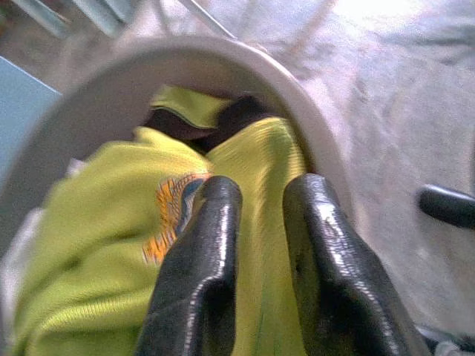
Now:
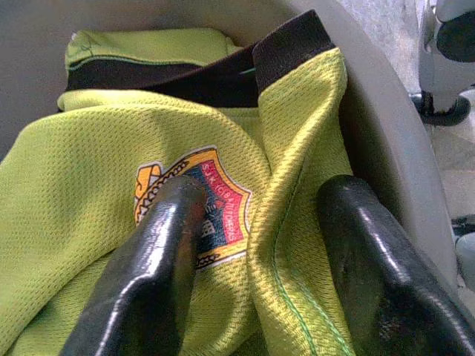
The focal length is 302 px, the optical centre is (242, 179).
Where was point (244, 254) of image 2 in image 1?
hidden
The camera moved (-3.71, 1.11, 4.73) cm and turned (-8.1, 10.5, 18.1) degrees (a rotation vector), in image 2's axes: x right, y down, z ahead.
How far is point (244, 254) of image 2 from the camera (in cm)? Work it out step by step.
Same point in image 1: hidden, so can't triangulate
Depth ≈ 9.2 cm
